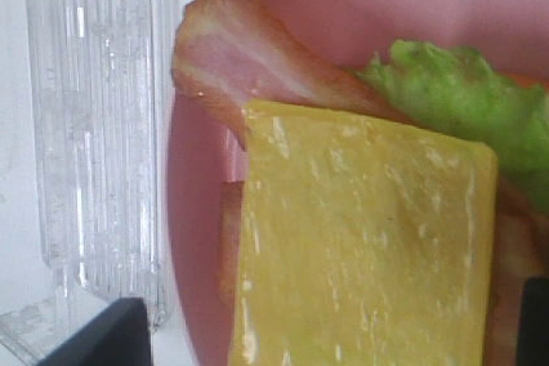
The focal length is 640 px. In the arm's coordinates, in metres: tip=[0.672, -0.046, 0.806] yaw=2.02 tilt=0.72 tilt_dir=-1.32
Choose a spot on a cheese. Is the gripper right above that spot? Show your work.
Cheese: pixel (355, 282)
Spot straight below the gripper: (427, 274)
Gap right in the image ~ -0.021 m
Gap up in the image ~ -0.007 m
Image right, in the arm's axes = (cos(yaw), sin(yaw)) = (cos(2.02), sin(2.02)) = (-0.434, 0.901)
Image up, in the arm's axes = (-sin(yaw), cos(yaw)) = (-0.901, -0.434)
Move = gap right * image right + gap up * image up = -0.021 * (-0.434, 0.901) + (-0.007) * (-0.901, -0.434) = (0.015, -0.016) m
Goal = tip + move = (0.672, -0.046) + (0.015, -0.016) = (0.687, -0.062) m
Length of the move = sqrt(0.015**2 + (-0.016)**2) = 0.022 m
Lined up (within 0.02 m)? 0.022 >= 0.02, so no
